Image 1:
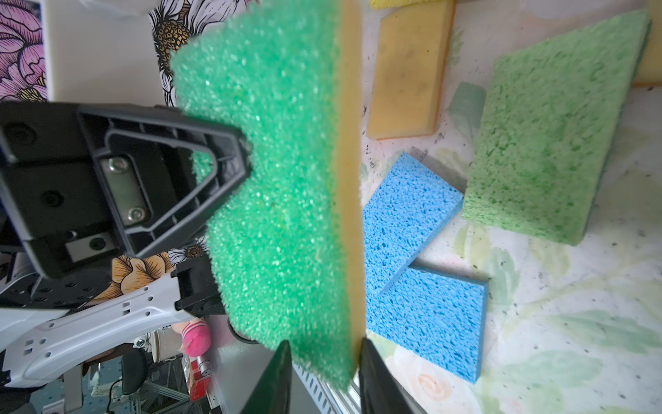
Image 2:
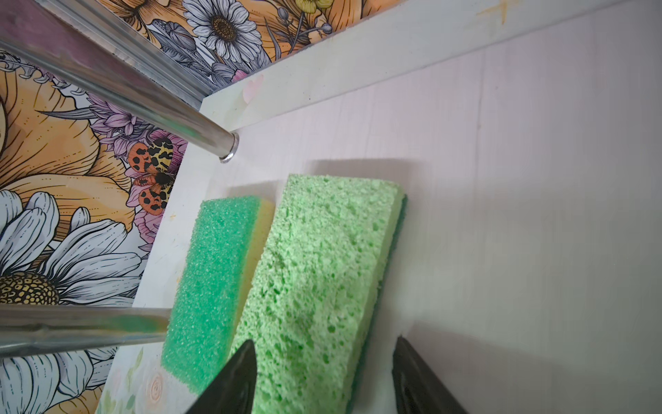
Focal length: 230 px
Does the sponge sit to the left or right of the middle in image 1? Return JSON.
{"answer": "right"}

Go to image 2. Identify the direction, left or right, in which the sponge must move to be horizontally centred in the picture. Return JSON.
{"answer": "right"}

